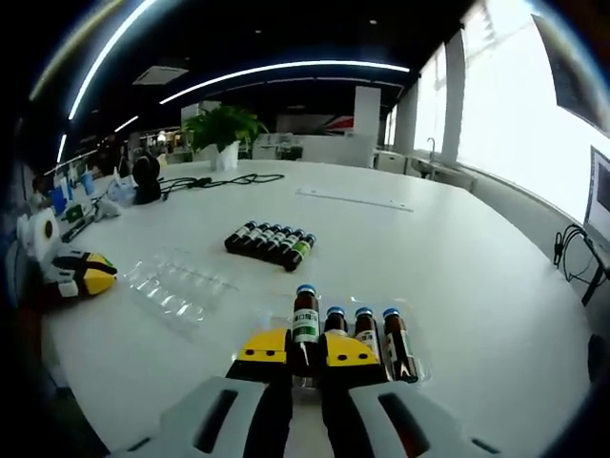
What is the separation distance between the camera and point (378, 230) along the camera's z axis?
13.54 inches

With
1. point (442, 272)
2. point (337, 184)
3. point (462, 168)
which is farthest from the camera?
point (462, 168)

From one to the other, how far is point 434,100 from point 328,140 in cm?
290.0

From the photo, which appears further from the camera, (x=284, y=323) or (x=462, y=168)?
(x=462, y=168)

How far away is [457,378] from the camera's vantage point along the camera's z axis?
102 millimetres

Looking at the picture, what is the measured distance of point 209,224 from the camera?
33.7 cm

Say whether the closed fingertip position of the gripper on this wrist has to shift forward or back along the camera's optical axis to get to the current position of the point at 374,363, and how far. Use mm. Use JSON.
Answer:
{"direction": "back", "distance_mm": 54}

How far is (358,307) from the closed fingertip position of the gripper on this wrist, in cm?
6.9

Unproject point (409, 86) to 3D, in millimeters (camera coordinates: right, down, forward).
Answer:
(2589, -3999, 3867)

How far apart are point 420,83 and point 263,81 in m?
4.07

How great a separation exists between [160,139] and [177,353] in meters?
6.83

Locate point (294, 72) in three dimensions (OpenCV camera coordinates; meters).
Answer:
(-0.466, -4.165, 3.900)

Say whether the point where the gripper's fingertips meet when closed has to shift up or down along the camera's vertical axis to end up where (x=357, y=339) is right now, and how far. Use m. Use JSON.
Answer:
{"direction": "down", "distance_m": 0.022}

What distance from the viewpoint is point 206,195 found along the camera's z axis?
500 millimetres

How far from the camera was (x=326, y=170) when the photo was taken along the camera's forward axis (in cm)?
85.9

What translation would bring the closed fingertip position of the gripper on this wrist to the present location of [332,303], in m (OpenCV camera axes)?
(0.007, 0.013, 0.062)

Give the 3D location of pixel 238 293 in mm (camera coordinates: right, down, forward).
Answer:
(-78, 61, 195)

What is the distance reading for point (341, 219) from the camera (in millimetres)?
376

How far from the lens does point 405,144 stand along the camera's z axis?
440.6 cm

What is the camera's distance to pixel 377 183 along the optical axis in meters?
0.68

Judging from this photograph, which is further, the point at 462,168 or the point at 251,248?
the point at 462,168

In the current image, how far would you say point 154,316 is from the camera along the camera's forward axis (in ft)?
0.47

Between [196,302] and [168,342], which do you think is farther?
[196,302]

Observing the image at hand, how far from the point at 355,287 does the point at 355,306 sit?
0.094ft

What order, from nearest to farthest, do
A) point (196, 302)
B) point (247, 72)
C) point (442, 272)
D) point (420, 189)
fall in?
point (196, 302) → point (442, 272) → point (420, 189) → point (247, 72)

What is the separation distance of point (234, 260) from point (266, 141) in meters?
4.92

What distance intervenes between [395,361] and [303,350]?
7.7 cm
